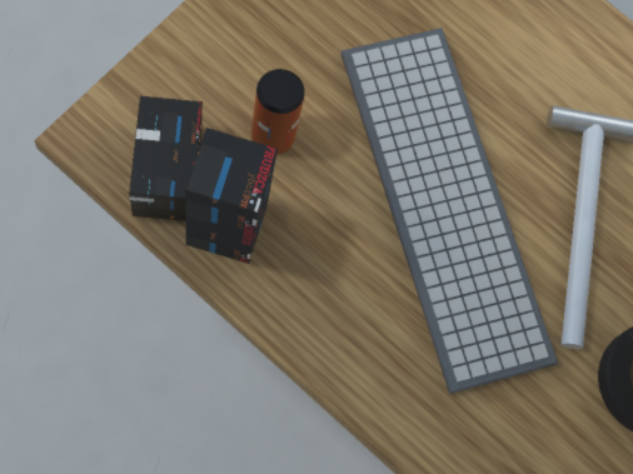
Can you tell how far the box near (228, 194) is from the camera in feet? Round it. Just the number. 4
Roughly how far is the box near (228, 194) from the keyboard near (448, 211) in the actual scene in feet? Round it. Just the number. 1
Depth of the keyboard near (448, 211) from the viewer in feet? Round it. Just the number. 5
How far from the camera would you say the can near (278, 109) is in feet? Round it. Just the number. 4
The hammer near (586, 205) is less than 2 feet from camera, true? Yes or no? No
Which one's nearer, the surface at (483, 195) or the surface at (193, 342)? surface at (483, 195)
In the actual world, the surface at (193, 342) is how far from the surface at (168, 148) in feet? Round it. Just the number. 3
